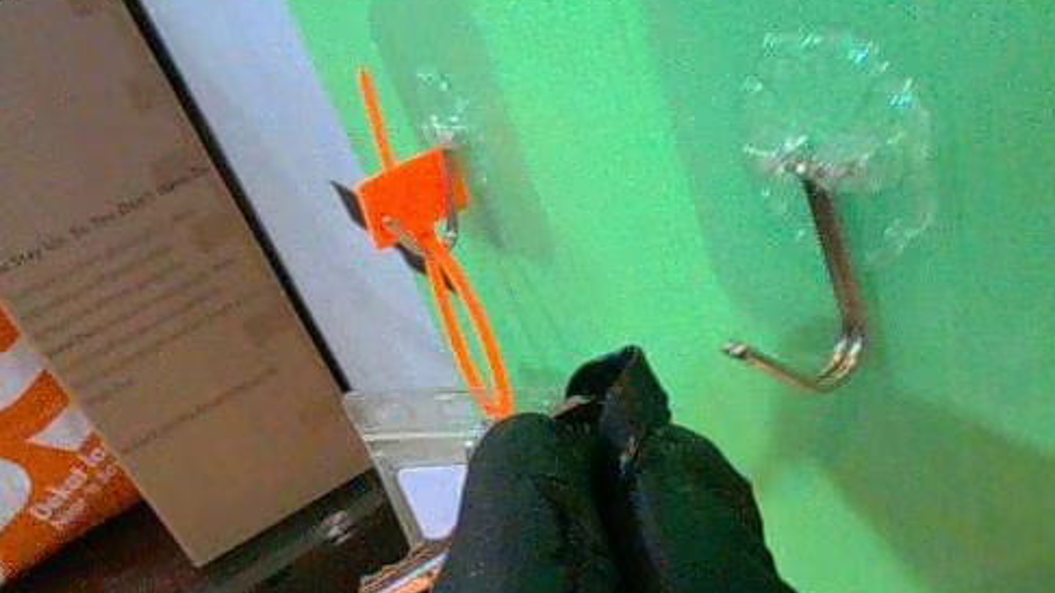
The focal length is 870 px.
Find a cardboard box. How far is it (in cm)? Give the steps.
Location: (31, 116)
Opposite edges: (14, 319), (232, 197)
Span in the image = sqrt((232 - 14)^2 + (319 - 197)^2) = 250 px
Physical span ≈ 15.7 cm
Depth = focal length * physical span / span in the image = 870 * 15.7 / 250 = 54.6 cm
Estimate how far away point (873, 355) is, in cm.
10.2
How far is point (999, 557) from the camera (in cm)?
10.1
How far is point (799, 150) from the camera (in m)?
0.10
